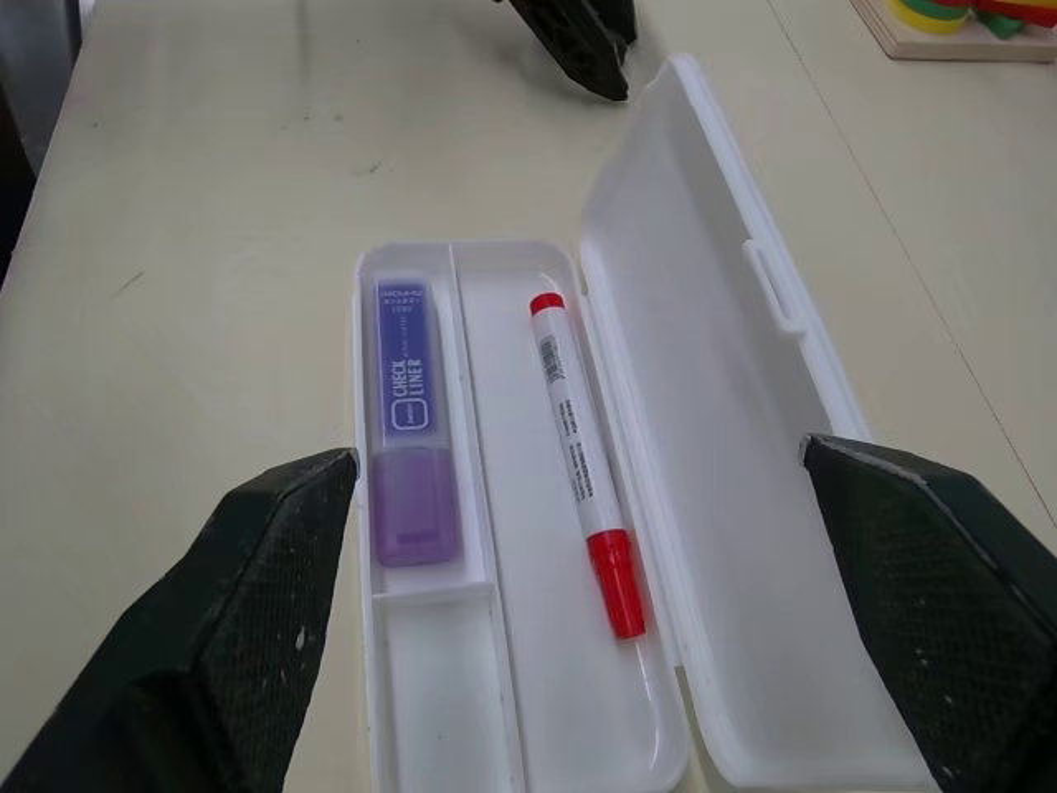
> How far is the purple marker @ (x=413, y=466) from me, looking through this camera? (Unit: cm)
20.6 cm
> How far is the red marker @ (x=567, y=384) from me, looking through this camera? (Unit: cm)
24.8 cm
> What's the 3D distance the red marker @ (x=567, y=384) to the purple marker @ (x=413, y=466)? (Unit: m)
0.072 m
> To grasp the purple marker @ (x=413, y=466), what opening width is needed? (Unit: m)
0.024 m
